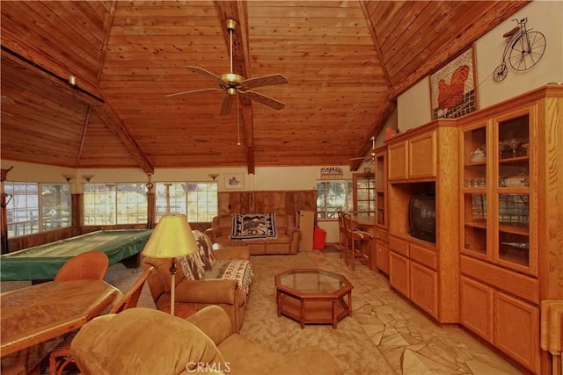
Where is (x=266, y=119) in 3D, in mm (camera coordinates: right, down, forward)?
(-313, -1461, 5223)

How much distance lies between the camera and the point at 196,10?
3232mm

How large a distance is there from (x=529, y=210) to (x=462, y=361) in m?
1.38

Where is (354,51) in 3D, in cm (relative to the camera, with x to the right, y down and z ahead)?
(116, -215, 381)

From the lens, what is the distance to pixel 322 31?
3.50 metres

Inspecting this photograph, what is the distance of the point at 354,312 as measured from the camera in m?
2.93

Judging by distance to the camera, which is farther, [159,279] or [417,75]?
[417,75]

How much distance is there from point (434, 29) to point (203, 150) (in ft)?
16.8

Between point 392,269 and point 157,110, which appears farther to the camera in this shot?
point 157,110

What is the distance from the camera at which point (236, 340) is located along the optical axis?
1.65 meters

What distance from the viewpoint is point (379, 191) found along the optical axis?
424cm

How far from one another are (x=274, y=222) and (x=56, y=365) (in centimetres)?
478

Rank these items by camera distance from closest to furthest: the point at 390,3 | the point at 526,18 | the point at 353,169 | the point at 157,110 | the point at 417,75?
the point at 526,18, the point at 390,3, the point at 417,75, the point at 157,110, the point at 353,169

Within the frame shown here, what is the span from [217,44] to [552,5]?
3.71 m

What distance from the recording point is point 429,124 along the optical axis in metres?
2.63

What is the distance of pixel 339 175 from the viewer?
6.77 m

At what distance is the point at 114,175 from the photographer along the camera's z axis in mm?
6797

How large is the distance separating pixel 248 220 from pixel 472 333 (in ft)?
15.5

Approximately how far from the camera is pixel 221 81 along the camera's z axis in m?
2.47

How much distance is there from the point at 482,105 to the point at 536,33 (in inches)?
28.3

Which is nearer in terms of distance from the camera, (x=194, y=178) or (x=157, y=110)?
(x=157, y=110)

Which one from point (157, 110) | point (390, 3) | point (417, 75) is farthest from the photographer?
point (157, 110)

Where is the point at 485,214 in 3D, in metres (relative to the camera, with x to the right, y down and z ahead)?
(2.00, 0.27, 2.38)
